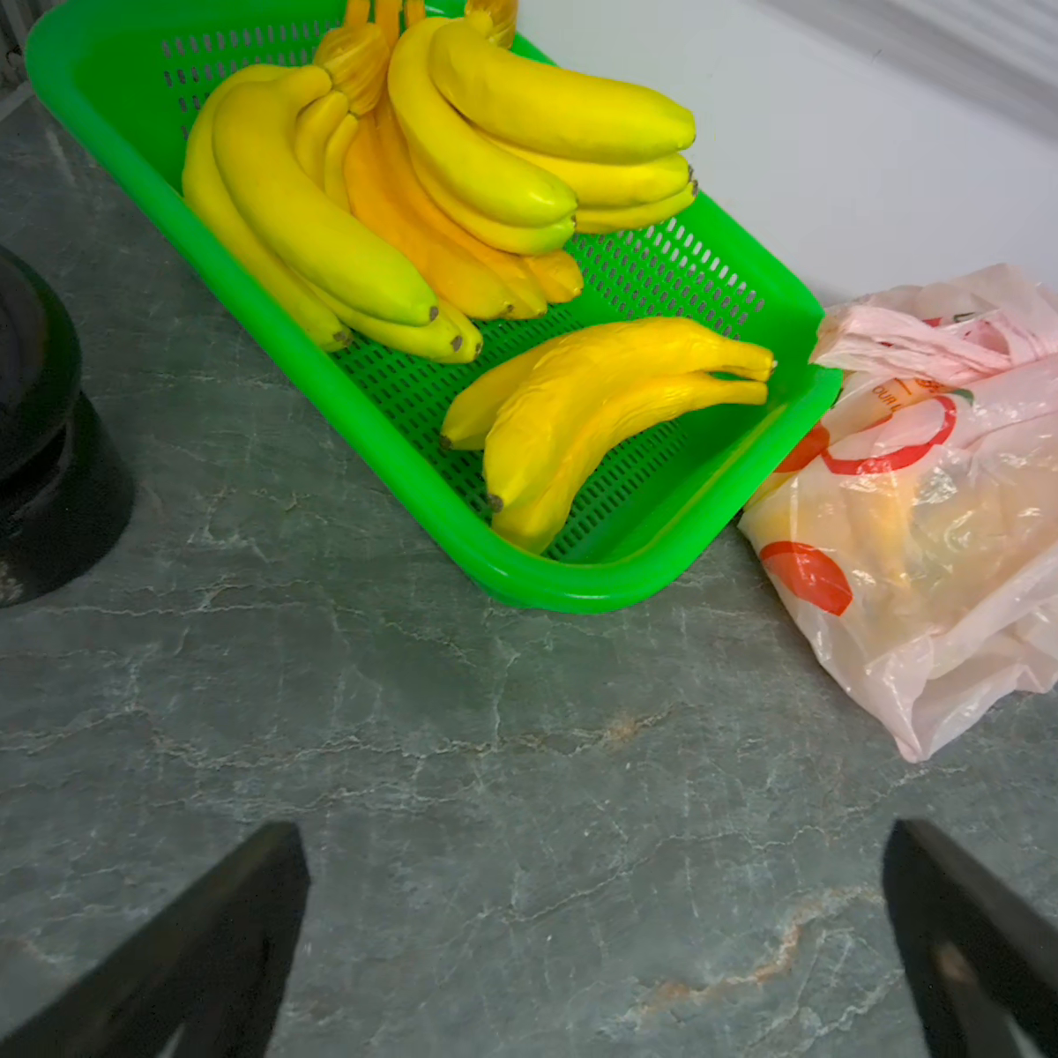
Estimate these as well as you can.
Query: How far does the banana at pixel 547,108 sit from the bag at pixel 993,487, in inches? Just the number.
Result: 11.2
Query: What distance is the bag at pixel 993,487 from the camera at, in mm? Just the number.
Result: 292
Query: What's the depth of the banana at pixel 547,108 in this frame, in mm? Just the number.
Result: 298
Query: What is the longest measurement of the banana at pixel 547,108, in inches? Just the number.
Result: 5.5
